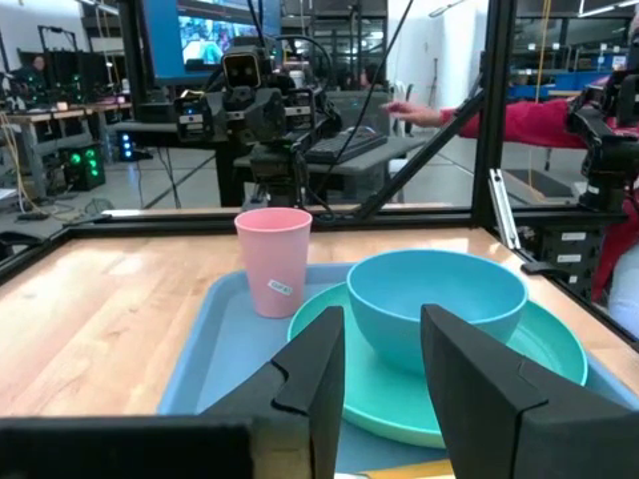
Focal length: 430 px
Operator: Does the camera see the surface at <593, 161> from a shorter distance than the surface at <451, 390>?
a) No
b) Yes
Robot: a
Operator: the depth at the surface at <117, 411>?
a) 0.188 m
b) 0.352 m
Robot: b
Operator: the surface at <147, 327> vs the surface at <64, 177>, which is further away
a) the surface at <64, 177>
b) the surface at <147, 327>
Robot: a
